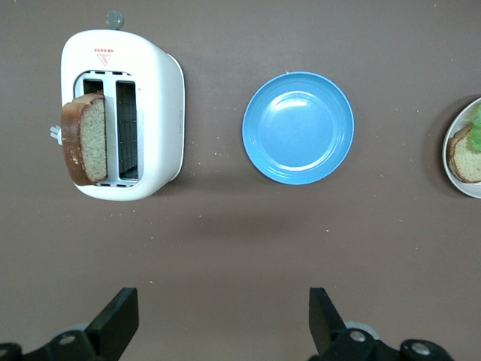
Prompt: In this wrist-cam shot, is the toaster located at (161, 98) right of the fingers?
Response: No

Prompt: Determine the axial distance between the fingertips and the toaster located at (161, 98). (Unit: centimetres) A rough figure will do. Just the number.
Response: 23

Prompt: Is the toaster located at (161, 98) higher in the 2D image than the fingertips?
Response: Yes

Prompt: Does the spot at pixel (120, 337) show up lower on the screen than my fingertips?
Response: Yes

